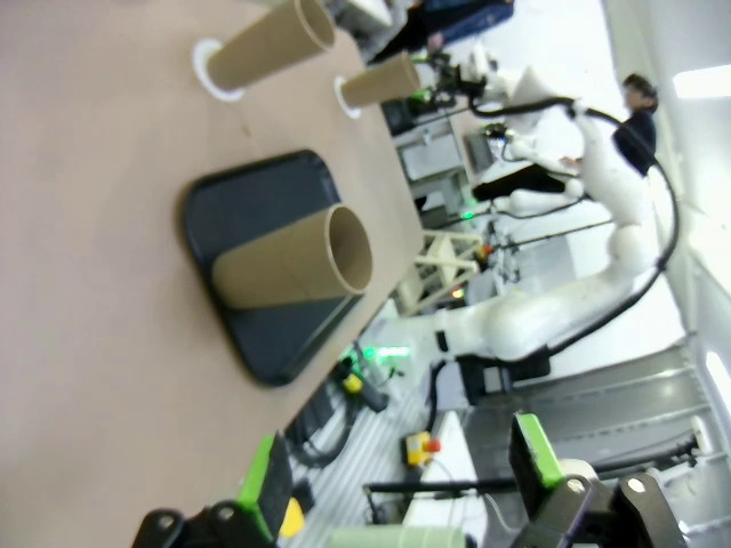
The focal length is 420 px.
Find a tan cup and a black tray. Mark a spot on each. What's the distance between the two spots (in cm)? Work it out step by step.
Tan cup: at (313, 259), depth ≈ 35.6 cm
Black tray: at (240, 204), depth ≈ 48.8 cm
Gap across the image ≈ 13.2 cm
Depth gap = 48.8 - 35.6 = 13.2 cm
Straight-line distance = sqrt(gap across the image^2 + depth gap^2) = sqrt(13.2^2 + 13.2^2) = 18.7 cm
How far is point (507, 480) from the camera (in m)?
0.639
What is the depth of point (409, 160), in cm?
276.5
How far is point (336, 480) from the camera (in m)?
0.794
